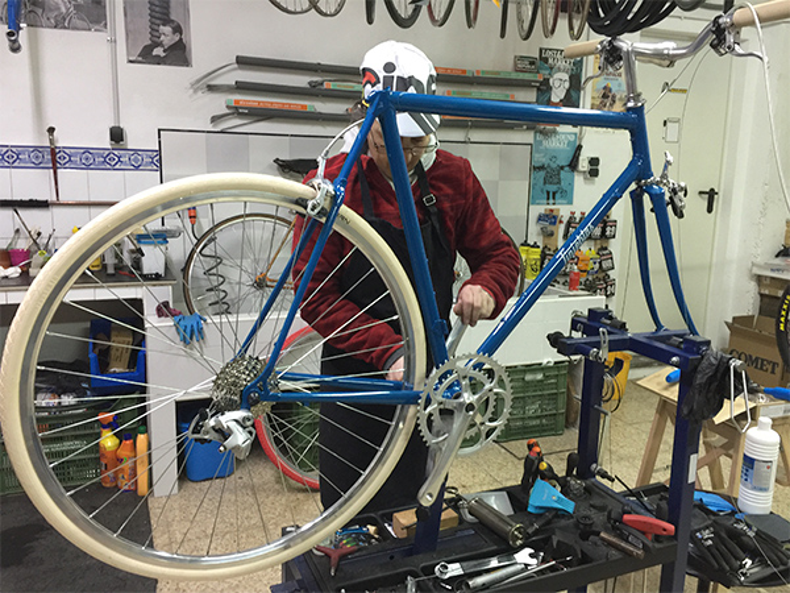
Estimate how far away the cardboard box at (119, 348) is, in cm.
249.4
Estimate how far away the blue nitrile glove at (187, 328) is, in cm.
226.4
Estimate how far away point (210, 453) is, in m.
2.516
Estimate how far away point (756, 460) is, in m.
1.543
